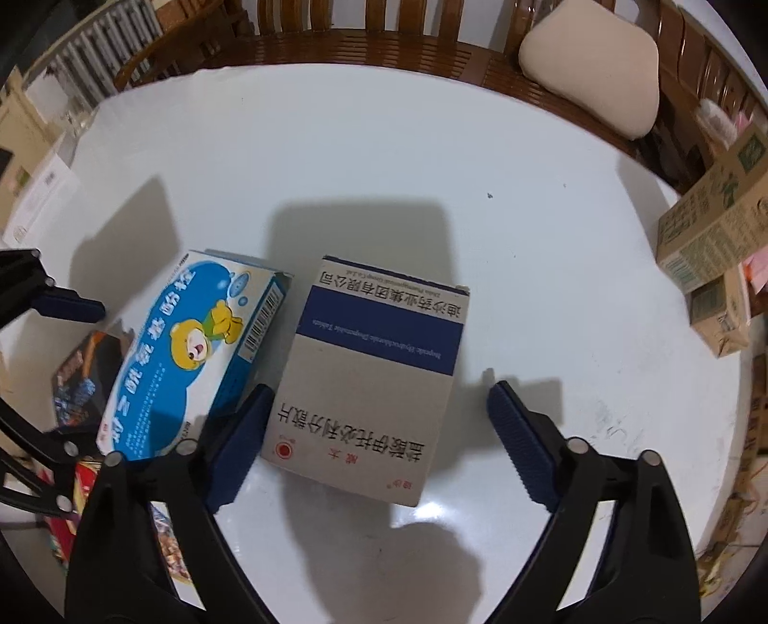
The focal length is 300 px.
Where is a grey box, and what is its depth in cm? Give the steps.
Location: (369, 378)
Opposite edges: (288, 356), (447, 401)
Span in pixels = √((447 − 288)² + (401 − 356)²) = 165 px
Real span ≈ 6.0 cm
Depth = focal length × real span / span in pixels = 300 × 6.0 / 165 = 10.9 cm
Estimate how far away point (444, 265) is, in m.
0.137
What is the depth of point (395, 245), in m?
0.141
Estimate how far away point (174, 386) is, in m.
0.088
